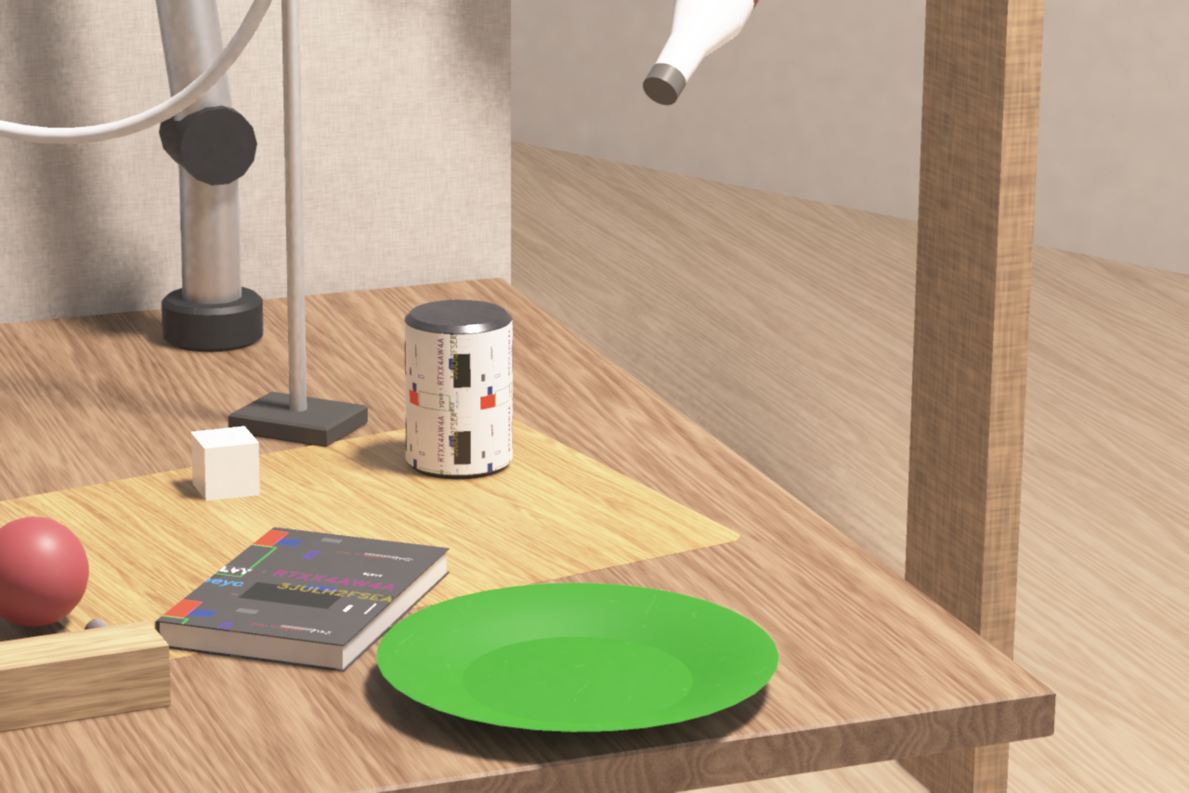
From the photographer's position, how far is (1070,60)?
5996 mm

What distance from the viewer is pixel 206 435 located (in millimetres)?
2321

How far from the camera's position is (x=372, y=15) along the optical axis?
2760 mm

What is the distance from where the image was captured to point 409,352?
7.681ft

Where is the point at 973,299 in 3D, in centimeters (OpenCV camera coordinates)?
(39.9, -10.2, 360.1)

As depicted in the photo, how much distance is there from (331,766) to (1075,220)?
4.33 meters

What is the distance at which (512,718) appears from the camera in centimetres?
192.7

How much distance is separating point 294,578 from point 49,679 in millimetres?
230

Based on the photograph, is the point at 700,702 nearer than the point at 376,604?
Yes

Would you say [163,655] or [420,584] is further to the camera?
[420,584]

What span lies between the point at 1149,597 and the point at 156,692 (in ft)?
8.70

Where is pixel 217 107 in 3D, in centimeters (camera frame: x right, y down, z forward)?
(-28.6, -22.0, 259.5)

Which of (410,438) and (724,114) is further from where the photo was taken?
(724,114)

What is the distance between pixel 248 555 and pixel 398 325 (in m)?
0.59

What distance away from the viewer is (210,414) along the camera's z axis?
248.9 centimetres

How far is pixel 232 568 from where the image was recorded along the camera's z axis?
2.13 meters

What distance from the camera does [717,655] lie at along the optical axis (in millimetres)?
2016
